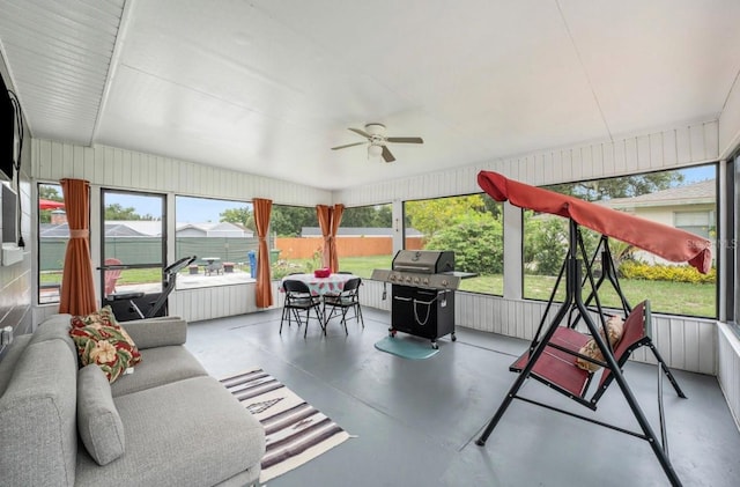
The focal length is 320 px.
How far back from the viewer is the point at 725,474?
1.88 meters

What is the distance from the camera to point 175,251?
5000 millimetres

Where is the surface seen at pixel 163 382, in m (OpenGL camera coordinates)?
(-1.36, -0.91, -2.09)

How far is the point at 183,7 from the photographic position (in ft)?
5.70

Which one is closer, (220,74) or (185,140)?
(220,74)

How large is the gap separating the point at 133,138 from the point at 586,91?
488 cm

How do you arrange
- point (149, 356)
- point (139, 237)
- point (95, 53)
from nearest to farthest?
point (95, 53) < point (149, 356) < point (139, 237)

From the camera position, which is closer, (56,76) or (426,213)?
(56,76)

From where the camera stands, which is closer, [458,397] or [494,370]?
[458,397]

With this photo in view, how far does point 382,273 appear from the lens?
455 cm

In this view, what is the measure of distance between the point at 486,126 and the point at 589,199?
187 cm

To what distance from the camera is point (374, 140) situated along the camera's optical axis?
10.8ft

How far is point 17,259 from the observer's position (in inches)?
89.8

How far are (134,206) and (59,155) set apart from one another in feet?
3.29

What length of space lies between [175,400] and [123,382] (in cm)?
60

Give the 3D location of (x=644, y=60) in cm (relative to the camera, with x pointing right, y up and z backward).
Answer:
(184, 122, -212)

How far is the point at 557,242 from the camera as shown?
14.9 ft

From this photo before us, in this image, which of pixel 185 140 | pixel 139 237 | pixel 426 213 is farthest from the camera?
pixel 426 213

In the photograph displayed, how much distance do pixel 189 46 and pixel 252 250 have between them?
14.4 ft

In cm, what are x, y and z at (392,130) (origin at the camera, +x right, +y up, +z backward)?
(25, 124, -348)

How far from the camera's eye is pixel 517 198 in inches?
85.5

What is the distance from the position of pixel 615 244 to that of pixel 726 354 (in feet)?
5.85

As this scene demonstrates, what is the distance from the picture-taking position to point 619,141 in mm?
3648
